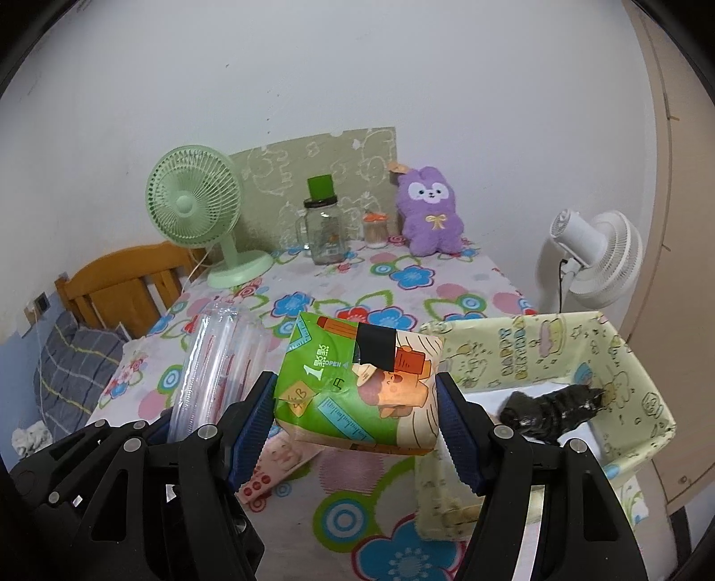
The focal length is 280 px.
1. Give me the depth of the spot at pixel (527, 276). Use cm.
75.2 centimeters.
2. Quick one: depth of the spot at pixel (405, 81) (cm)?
48.0 centimeters.
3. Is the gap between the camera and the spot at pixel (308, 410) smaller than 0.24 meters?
Yep.
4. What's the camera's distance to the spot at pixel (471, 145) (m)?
0.559 meters.
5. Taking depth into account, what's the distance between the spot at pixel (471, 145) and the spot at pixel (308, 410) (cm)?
70.8 centimeters.
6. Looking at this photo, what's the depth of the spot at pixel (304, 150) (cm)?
58.0 centimeters.
